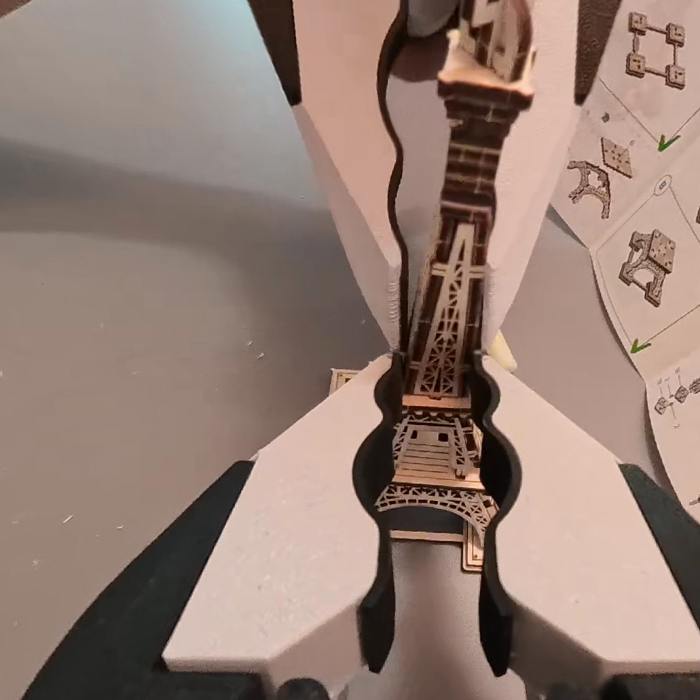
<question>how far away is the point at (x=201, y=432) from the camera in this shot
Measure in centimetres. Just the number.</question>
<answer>22.8</answer>
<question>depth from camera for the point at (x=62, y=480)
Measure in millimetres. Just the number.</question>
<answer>220</answer>
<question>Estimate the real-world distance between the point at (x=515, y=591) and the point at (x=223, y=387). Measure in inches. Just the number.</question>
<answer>7.5</answer>
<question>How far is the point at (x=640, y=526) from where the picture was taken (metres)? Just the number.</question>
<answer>0.072</answer>
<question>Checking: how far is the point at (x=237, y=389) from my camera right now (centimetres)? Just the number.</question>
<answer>24.0</answer>
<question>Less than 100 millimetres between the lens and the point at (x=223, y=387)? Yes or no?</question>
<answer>no</answer>
